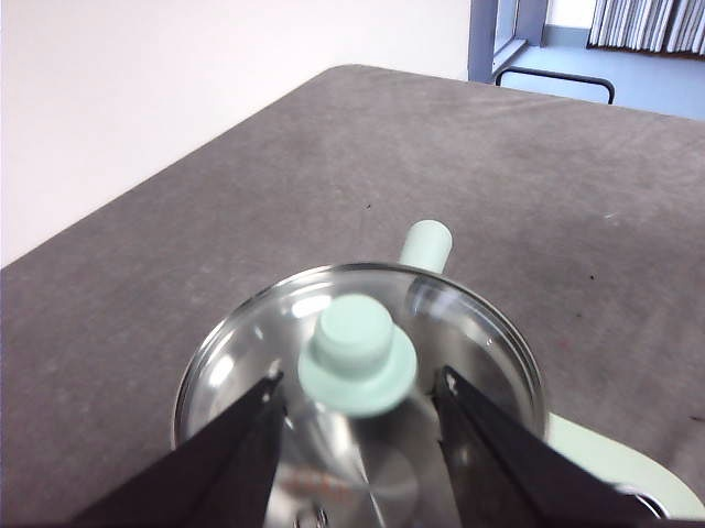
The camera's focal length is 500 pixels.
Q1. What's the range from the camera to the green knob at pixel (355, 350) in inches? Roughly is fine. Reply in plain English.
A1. Roughly 7 inches.

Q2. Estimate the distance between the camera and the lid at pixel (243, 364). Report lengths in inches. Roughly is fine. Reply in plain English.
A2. 10 inches, roughly.

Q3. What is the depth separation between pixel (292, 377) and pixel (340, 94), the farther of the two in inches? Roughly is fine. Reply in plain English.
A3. Pixel (340, 94) is 22 inches farther back.

